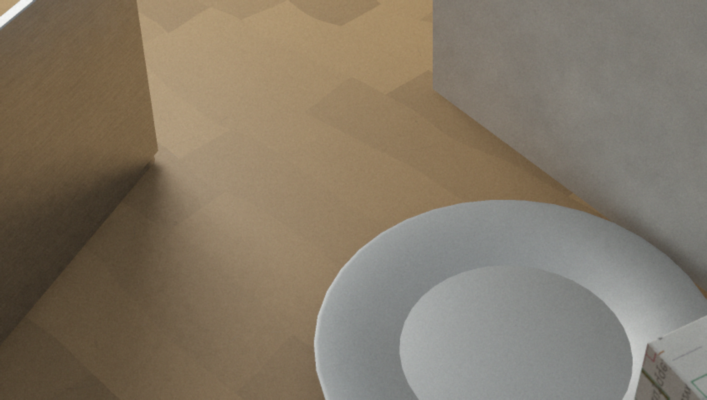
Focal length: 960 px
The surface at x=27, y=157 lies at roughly 618 mm from the camera.
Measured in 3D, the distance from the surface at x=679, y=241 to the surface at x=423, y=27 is 366 mm.
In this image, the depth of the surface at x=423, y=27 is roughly 924 mm.
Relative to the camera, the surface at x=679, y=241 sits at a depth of 656 mm.
